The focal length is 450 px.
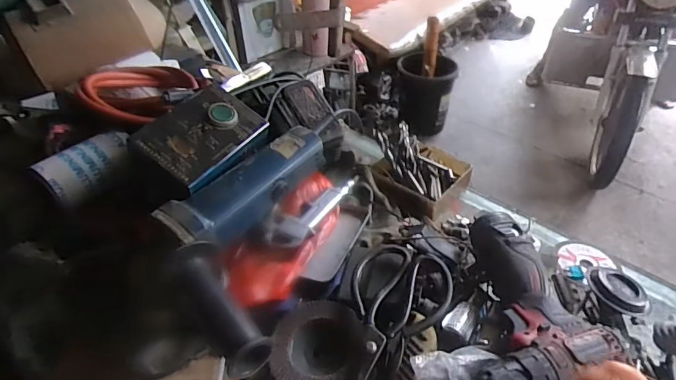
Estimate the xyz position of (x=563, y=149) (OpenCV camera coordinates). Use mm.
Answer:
(1123, -200, 2243)

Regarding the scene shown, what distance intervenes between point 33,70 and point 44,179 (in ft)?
1.275

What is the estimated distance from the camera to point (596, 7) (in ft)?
7.205

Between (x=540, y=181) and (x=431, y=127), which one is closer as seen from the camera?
(x=540, y=181)

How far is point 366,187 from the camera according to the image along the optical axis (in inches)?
23.75

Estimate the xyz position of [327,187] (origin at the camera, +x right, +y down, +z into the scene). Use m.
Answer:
(-0.014, -0.003, 0.592)

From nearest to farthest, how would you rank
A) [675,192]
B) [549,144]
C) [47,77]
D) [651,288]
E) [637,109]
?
[651,288]
[47,77]
[637,109]
[675,192]
[549,144]

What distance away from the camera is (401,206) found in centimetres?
58.7

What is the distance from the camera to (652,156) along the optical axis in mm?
2226

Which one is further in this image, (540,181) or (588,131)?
(588,131)

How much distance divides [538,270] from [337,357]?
0.218 meters

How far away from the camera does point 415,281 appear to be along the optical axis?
45.4cm

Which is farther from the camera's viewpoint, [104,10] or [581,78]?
[581,78]

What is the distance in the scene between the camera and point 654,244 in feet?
5.912

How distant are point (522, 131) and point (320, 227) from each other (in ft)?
7.047

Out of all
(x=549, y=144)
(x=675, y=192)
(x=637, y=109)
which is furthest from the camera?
(x=549, y=144)

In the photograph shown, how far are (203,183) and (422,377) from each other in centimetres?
29.3

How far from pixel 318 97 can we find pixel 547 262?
0.359 metres

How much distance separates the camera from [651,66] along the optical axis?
5.567ft

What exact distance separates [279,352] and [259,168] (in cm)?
19.9

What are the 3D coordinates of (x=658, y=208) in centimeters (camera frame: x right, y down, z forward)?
(133.9, 7.8, 187.9)

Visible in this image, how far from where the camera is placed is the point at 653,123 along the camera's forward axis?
94.56 inches

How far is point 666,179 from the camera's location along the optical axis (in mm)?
2066
